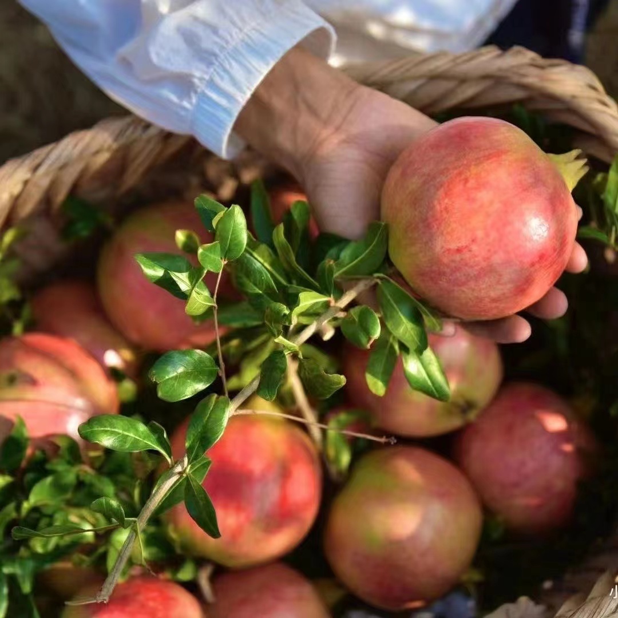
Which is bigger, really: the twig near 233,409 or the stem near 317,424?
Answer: the twig
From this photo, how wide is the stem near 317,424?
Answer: about 0.2 centimetres
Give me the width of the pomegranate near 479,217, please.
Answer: about 10.2 centimetres
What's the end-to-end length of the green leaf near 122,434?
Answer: about 4.2 centimetres
